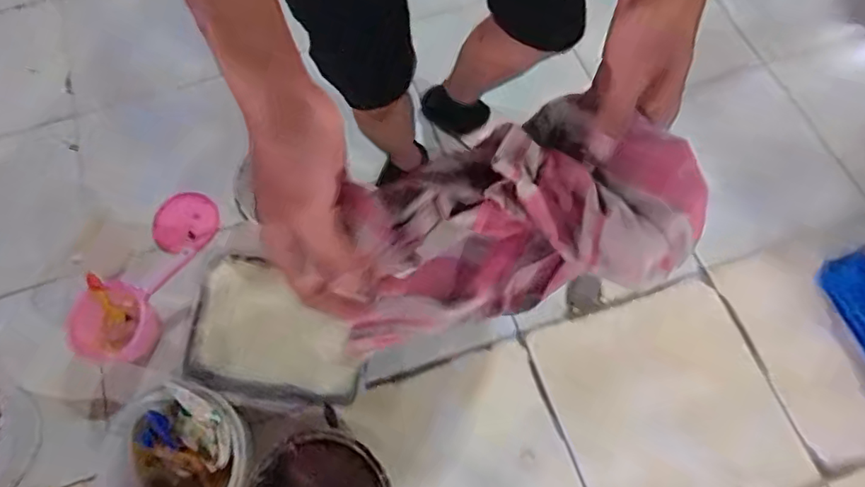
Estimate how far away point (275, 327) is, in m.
1.041
